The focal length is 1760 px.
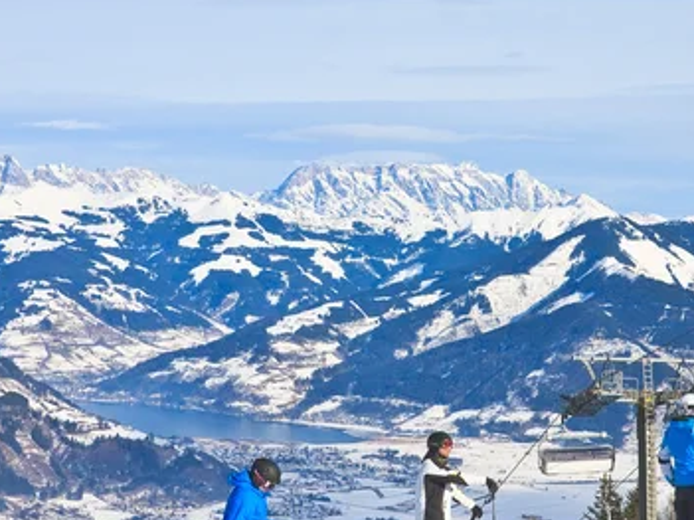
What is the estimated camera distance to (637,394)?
43659 millimetres

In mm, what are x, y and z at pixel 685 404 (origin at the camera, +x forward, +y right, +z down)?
(20582, 3947, 1686)

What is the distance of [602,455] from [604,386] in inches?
409

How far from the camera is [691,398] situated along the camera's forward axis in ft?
65.5

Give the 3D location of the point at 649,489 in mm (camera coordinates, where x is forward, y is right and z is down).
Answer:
(42825, 7359, 5580)

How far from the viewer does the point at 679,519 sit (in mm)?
20767

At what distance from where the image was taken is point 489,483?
2161 centimetres

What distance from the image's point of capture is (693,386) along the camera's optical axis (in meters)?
47.5

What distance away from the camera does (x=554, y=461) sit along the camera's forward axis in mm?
38387

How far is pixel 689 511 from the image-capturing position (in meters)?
20.6

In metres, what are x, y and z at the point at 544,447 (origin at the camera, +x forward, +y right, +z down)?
(39.02, 4.38, 4.16)

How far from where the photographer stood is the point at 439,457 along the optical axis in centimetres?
2066

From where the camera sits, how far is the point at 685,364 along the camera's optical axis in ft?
172
